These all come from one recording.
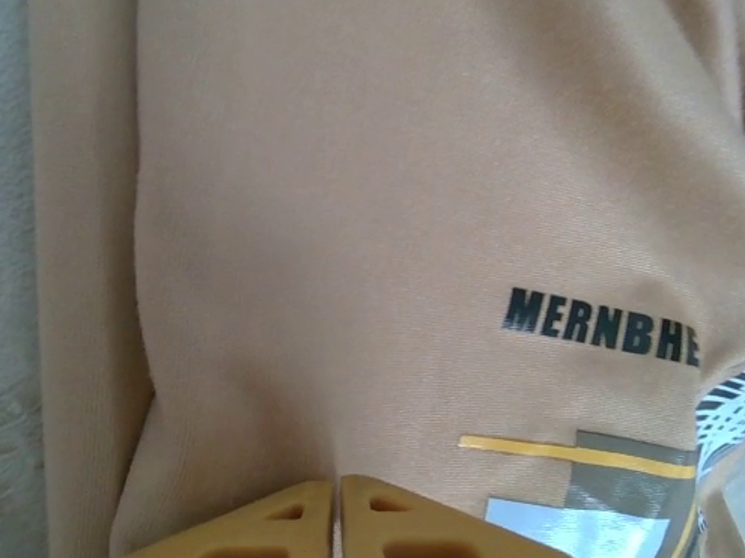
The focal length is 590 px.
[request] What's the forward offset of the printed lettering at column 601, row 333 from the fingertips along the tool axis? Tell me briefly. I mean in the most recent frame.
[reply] Approx. 3.8 centimeters.
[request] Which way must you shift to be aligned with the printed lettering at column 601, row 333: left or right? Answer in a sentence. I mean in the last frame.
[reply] It's right for the printed lettering at column 601, row 333.
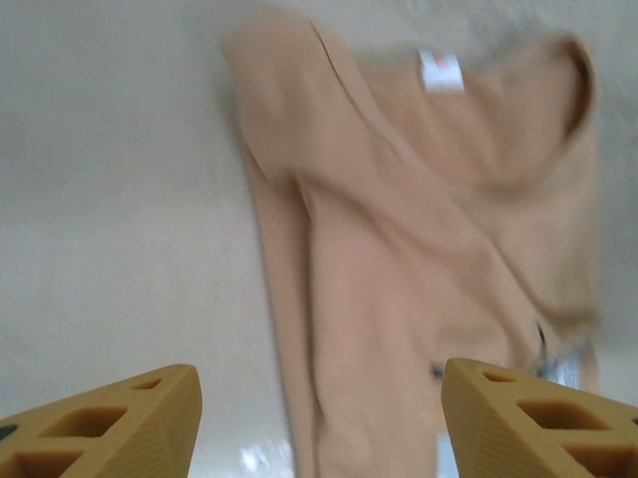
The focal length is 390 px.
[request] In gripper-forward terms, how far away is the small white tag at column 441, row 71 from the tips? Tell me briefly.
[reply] 17.3 centimeters.
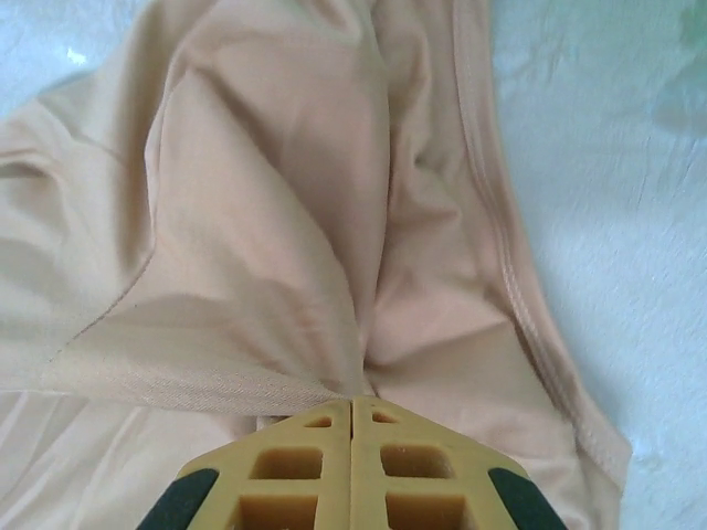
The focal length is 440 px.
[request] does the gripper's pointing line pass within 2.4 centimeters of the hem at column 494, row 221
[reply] no
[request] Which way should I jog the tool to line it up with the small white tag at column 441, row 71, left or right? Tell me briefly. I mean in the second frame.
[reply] Going by the photo, right.
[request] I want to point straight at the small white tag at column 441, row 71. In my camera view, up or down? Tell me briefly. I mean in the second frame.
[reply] Up in the wrist-cam view.
